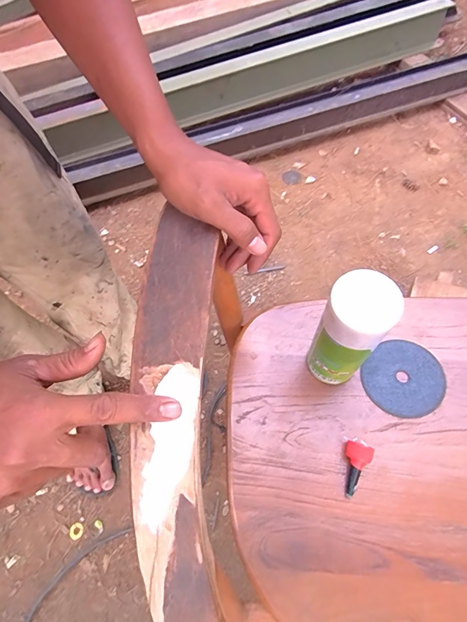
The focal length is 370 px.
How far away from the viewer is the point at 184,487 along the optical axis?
0.231 meters

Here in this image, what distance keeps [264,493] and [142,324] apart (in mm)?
270

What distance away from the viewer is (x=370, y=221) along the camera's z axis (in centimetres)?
121.0

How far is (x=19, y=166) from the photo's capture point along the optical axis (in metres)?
0.483

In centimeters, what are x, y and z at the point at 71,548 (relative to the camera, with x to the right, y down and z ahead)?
(-35.5, 52.2, 80.4)

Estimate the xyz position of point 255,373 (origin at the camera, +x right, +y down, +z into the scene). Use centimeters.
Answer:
(3.0, 8.4, 49.2)

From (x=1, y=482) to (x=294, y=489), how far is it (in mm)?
313

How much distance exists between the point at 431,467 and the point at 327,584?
0.176 metres

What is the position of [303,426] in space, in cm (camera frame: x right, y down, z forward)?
(8.9, 14.7, 46.3)

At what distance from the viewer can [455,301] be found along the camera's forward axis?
51.7cm

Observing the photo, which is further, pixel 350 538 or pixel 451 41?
pixel 451 41

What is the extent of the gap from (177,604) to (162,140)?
1.081ft

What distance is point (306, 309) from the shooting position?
53.6cm

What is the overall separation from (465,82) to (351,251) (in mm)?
973

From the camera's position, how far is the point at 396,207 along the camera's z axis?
48.47 inches

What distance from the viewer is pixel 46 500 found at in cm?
86.8

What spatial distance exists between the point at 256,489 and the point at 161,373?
0.246m

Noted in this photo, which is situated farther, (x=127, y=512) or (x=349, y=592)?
(x=127, y=512)

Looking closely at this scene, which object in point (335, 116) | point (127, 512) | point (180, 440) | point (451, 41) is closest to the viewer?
point (180, 440)

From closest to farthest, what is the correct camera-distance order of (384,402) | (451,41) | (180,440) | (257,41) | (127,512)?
(180,440) → (384,402) → (127,512) → (257,41) → (451,41)

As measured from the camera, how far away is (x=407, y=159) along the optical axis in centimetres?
138.4

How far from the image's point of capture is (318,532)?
411mm

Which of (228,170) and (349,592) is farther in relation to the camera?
(349,592)
